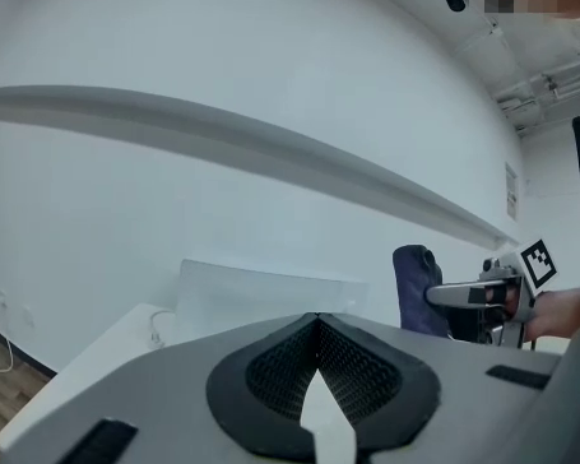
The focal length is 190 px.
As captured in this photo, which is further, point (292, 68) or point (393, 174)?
point (393, 174)

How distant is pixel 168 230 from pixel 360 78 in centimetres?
111.0

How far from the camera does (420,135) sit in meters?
0.83

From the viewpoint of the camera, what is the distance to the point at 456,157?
3.000ft

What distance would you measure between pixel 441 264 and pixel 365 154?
981mm

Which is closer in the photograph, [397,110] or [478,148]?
[397,110]

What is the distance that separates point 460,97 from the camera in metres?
0.96

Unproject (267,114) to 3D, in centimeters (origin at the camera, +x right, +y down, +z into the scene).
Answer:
(-9.5, -43.5, 64.4)

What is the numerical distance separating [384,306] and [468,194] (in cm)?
93.6

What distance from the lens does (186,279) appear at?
1.168ft

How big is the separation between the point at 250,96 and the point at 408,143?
2.565 feet

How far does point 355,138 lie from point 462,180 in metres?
0.86

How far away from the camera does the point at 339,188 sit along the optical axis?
89.3cm

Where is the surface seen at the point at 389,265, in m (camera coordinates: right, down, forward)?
(0.543, 0.194, 0.968)

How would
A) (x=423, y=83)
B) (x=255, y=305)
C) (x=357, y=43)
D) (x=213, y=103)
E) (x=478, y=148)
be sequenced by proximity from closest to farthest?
1. (x=255, y=305)
2. (x=213, y=103)
3. (x=357, y=43)
4. (x=423, y=83)
5. (x=478, y=148)

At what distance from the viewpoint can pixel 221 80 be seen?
600mm

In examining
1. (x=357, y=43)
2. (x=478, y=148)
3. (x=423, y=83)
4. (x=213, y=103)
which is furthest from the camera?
(x=478, y=148)

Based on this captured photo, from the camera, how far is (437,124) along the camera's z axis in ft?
2.86

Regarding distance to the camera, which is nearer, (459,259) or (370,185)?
(370,185)

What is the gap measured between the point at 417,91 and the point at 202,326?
1483 millimetres

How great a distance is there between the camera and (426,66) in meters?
0.86

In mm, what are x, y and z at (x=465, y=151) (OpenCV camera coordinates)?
(1219, -562, 946)

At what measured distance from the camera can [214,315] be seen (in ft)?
1.23
